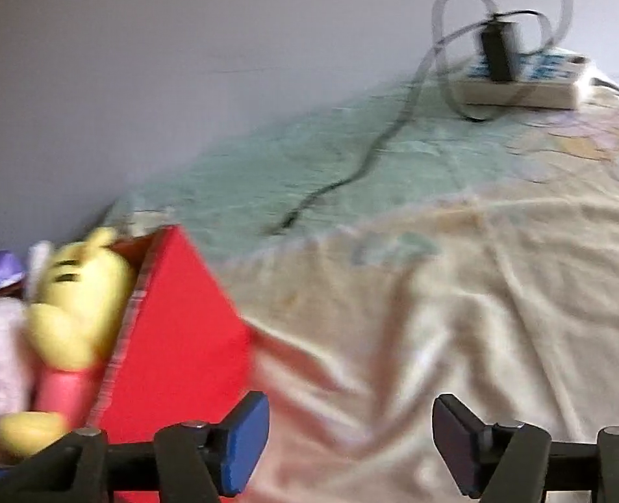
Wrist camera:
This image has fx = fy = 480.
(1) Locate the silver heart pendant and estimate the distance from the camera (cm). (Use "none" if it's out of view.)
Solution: none
(2) Is there a bear in view?
Solution: yes
(3) Give a pixel on any box, and its distance along the optical axis in cm. (Use "none" if it's out of view.)
Solution: [184, 329], 31.5 centimeters
